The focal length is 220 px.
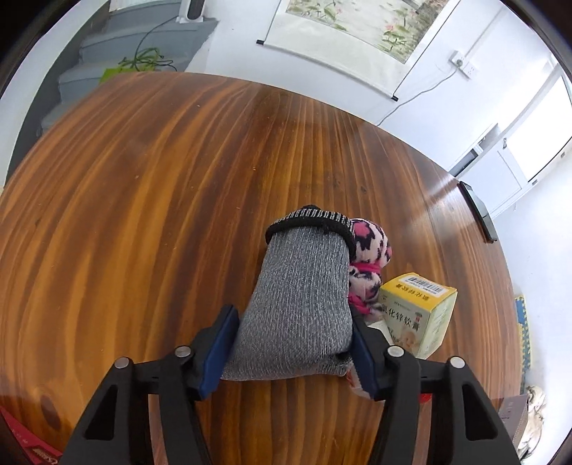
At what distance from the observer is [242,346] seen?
92 millimetres

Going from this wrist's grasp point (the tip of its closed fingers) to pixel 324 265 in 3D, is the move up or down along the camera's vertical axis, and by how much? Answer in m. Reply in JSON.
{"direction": "up", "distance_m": 0.027}

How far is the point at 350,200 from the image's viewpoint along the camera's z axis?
220 mm

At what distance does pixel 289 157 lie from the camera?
0.219m

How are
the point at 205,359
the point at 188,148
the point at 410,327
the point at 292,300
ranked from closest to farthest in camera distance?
the point at 205,359 → the point at 292,300 → the point at 410,327 → the point at 188,148

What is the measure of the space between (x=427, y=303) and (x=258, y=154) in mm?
199

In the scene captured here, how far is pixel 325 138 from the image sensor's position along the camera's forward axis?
26.2cm

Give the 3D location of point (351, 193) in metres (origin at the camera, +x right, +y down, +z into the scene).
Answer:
(0.067, -0.062, 0.226)

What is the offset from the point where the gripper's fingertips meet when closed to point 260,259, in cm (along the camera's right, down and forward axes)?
(-2.1, -2.9, 2.9)

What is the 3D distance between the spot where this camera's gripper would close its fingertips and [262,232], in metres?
0.066

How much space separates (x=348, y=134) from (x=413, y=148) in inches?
7.84

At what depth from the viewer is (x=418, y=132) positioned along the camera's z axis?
1002 mm

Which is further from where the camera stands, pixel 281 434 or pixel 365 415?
pixel 365 415

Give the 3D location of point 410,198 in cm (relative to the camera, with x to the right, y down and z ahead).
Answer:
(17.1, -7.4, 27.0)

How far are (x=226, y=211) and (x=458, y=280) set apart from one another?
30.1cm

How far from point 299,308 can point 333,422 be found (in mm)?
105

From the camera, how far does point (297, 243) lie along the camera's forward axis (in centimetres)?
11.9

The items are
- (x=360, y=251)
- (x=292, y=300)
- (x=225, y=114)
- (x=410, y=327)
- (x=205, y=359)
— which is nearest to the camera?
(x=205, y=359)

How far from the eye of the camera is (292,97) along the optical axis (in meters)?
0.296

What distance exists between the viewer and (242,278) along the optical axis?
149mm

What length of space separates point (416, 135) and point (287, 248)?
136.7 centimetres

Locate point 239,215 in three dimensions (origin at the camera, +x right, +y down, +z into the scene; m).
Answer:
(-0.039, -0.028, 0.169)

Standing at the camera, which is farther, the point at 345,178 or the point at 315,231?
the point at 345,178

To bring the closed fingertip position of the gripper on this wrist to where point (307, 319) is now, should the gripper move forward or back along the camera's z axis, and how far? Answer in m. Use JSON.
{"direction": "back", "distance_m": 0.040}

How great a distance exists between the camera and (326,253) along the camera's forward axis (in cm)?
11.4

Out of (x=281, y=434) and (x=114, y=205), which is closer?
(x=281, y=434)

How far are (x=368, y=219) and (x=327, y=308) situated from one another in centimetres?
15.1
